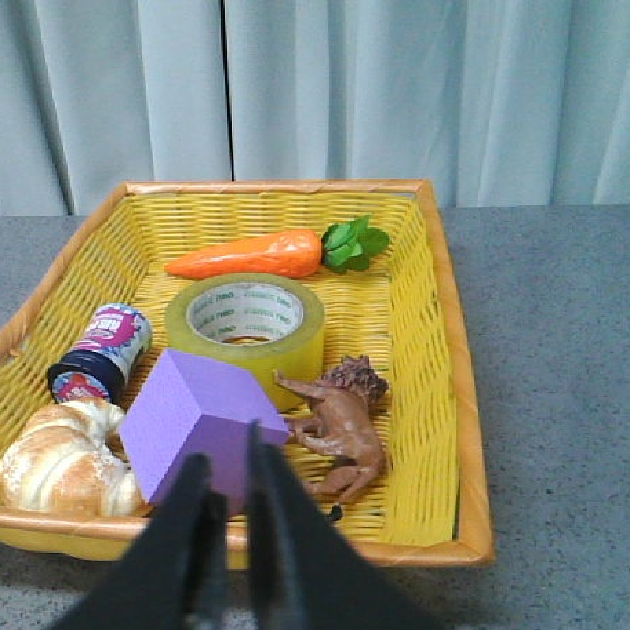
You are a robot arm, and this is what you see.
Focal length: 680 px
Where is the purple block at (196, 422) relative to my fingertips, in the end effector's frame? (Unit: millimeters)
left: 16, down: 92, forward: 190
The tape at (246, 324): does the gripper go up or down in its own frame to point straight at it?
down
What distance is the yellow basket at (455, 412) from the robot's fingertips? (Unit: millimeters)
266
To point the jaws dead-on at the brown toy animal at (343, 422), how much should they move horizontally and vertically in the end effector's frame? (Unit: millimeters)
right: 66, down: 125
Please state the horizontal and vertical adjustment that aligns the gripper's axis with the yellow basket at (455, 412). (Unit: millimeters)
right: 117, down: 101
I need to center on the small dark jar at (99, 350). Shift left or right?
left
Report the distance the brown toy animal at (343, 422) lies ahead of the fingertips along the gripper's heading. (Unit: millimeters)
249
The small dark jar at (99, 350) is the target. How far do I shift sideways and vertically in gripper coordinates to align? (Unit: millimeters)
left: 85, down: 107
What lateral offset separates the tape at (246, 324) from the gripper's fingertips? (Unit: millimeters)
right: 14
